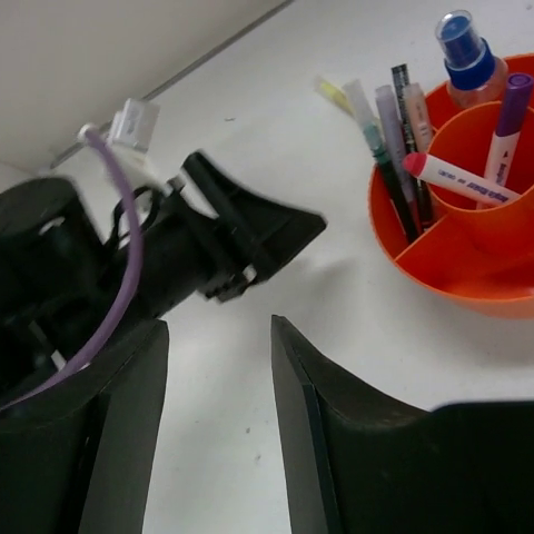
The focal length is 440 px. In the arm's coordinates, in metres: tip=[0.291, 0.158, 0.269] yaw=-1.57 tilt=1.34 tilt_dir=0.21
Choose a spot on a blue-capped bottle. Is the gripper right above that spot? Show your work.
Blue-capped bottle: pixel (478, 72)
Where the gripper would land: (448, 389)
Gap right in the image: about 0.083 m
Gap up in the image: about 0.145 m
Image right, in the arm's axes = (cos(yaw), sin(yaw)) = (cos(-1.57), sin(-1.57)) = (0.001, -1.000)
Image up, in the arm's axes = (-sin(yaw), cos(yaw)) = (1.000, 0.001)
Move = gap right * image right + gap up * image up = 0.083 * (0.001, -1.000) + 0.145 * (1.000, 0.001) = (0.145, -0.083) m
New position = tip + move = (0.291, 0.158) + (0.145, -0.083) = (0.436, 0.075) m
Distance to move = sqrt(0.145^2 + (-0.083)^2) = 0.167 m
Lined up (within 0.02 m)? 0.167 >= 0.02, so no
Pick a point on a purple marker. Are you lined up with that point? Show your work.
Purple marker: pixel (520, 83)
Where the gripper would land: (448, 389)
Gap right in the image: about 0.098 m
Gap up in the image: about 0.121 m
Image right, in the arm's axes = (cos(yaw), sin(yaw)) = (cos(-1.57), sin(-1.57)) = (0.001, -1.000)
Image up, in the arm's axes = (-sin(yaw), cos(yaw)) = (1.000, 0.001)
Move = gap right * image right + gap up * image up = 0.098 * (0.001, -1.000) + 0.121 * (1.000, 0.001) = (0.121, -0.098) m
New position = tip + move = (0.291, 0.158) + (0.121, -0.098) = (0.412, 0.060) m
Distance to move = sqrt(0.121^2 + (-0.098)^2) = 0.156 m
Lined up (within 0.02 m)? 0.156 >= 0.02, so no
